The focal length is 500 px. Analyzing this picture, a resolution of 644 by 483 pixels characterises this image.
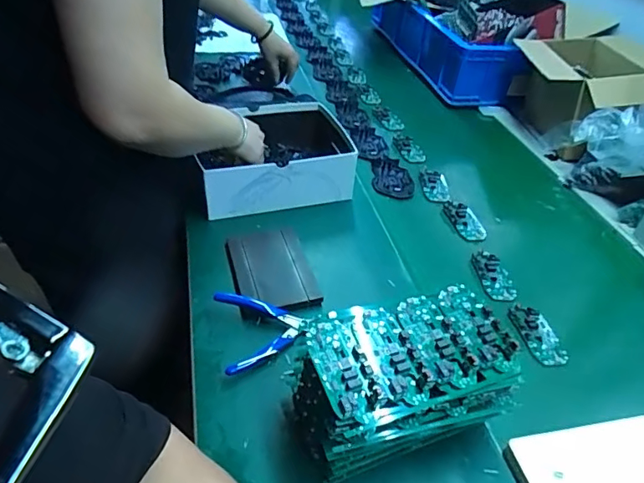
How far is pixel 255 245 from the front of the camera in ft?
2.188

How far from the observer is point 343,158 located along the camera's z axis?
0.721m

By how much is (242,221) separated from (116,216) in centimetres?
22.6

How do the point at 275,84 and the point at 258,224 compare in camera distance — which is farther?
the point at 275,84

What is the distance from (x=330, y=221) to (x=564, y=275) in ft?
1.430

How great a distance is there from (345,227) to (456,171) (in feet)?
1.137

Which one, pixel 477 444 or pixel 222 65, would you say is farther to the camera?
pixel 222 65

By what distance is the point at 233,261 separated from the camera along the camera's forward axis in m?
0.656

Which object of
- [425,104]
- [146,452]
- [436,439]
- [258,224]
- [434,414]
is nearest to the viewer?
[146,452]

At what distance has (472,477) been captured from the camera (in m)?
0.473

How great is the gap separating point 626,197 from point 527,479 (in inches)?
23.81

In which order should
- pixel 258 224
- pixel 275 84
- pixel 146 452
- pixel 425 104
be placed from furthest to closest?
pixel 425 104
pixel 275 84
pixel 258 224
pixel 146 452

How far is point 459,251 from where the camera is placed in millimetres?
730

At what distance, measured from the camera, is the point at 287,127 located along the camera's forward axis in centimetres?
81.1

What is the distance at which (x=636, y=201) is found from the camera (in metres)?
0.838

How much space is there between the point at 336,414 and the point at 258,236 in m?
0.330

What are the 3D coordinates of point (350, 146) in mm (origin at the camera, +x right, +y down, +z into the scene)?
(42, -139, 724)

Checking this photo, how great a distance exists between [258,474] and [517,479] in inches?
9.70

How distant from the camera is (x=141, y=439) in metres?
0.378

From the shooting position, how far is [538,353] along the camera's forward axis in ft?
1.973

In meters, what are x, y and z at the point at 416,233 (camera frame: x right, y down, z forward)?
(0.144, -0.012, 0.757)

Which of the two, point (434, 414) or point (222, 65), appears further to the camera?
point (222, 65)

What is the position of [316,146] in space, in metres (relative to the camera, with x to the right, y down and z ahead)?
(-0.009, -0.153, 0.798)
